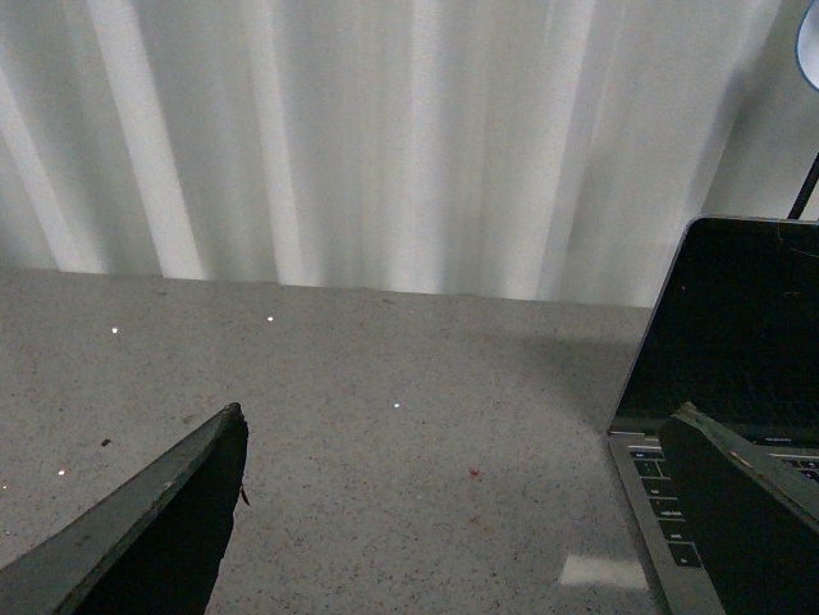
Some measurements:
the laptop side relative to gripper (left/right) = right
